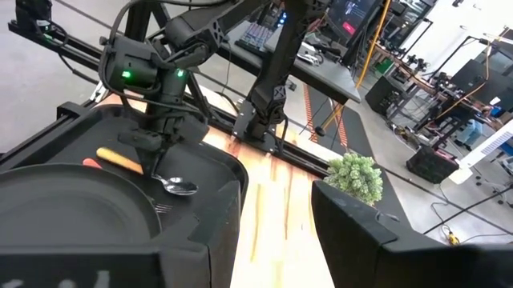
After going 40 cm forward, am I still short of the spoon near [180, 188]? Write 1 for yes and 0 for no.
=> 0
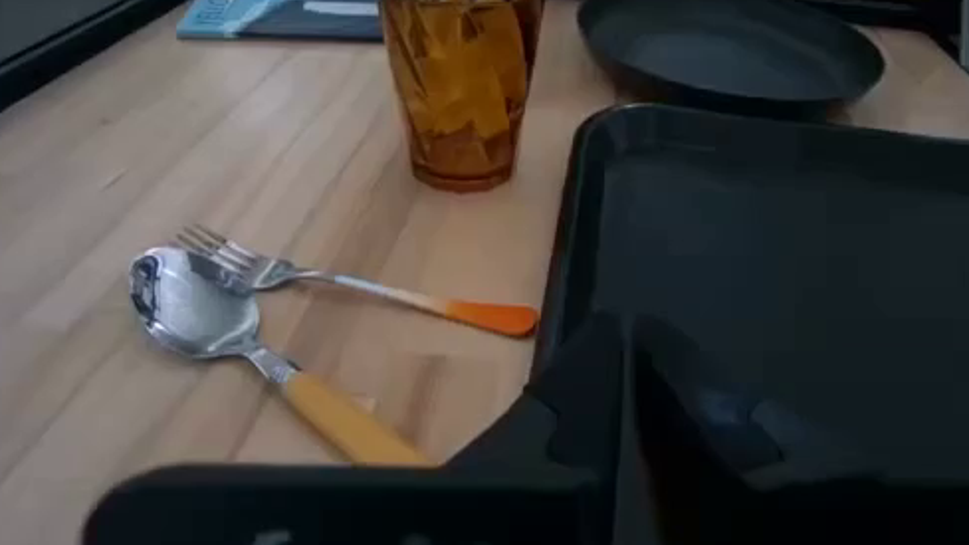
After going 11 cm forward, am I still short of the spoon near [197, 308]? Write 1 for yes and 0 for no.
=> 1
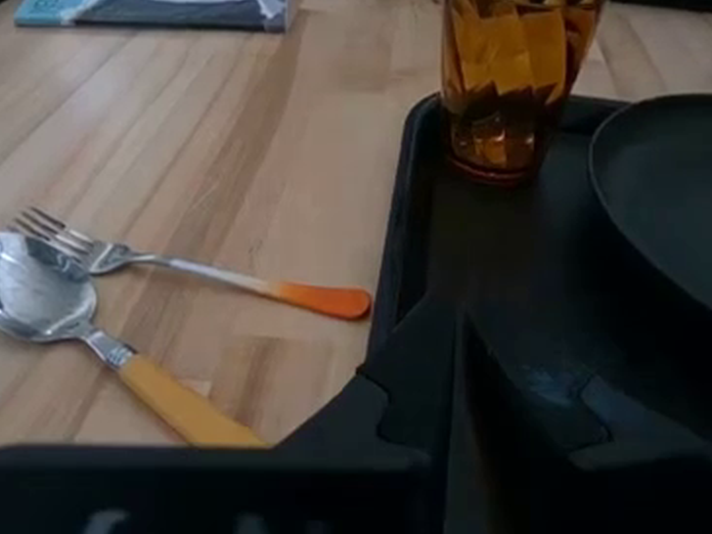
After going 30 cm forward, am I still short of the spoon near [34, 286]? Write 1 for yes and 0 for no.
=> 0
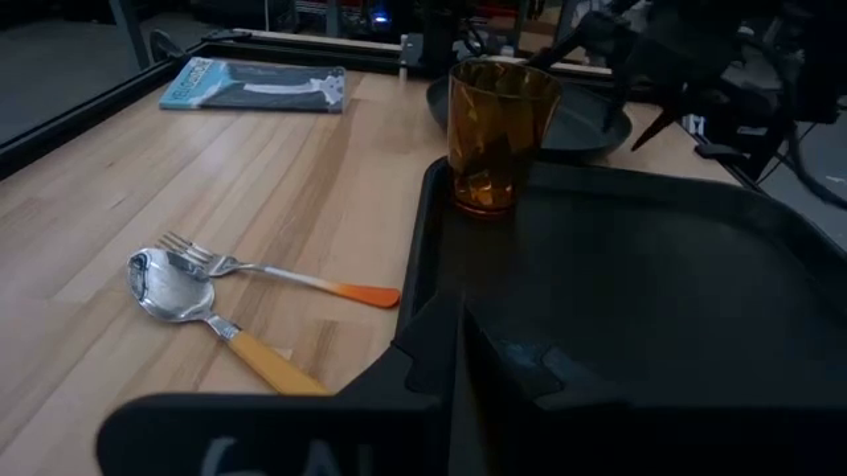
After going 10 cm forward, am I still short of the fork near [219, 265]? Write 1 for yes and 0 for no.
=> 1
